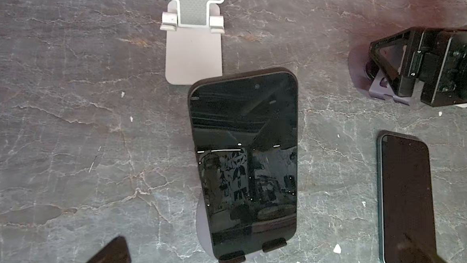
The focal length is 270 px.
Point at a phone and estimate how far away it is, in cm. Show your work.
Location: (242, 160)
Opposite edges: (198, 173), (297, 163)
Size in pixels = √((297 − 198)² + (173 − 163)²) = 100 px
True size ≈ 7.2 cm
Depth = focal length × true size / size in pixels = 270 × 7.2 / 100 = 19.4 cm
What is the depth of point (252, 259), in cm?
27.9
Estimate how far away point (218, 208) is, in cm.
19.6
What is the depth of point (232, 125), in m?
0.173
